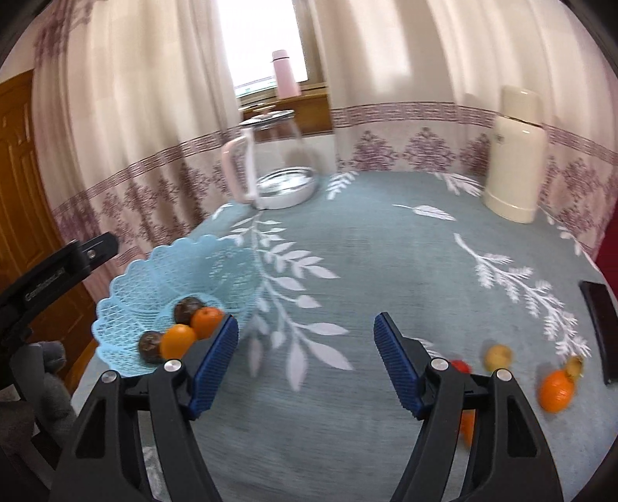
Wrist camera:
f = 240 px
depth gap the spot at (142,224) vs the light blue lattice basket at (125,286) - 62.3 centimetres
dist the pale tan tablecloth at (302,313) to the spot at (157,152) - pale tan tablecloth not visible
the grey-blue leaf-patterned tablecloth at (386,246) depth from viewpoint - 31.9 centimetres
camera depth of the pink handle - 40.8 centimetres
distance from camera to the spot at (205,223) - 46.7 centimetres
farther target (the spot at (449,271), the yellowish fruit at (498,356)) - the spot at (449,271)
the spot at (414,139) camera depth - 52.8 centimetres
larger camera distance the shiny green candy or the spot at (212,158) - not visible
